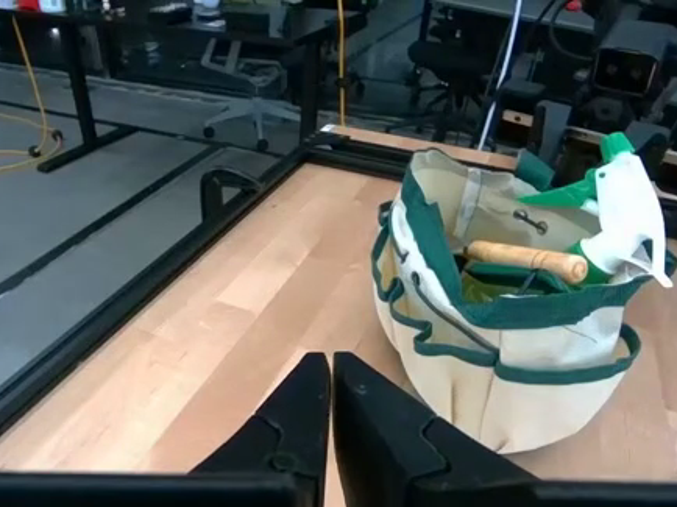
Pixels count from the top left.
The lateral move that lines the hand up with the wooden handle located at (524, 256) is 14.1 cm to the right.
The distance between the lens and the wooden handle located at (524, 256) is 31.1 cm.
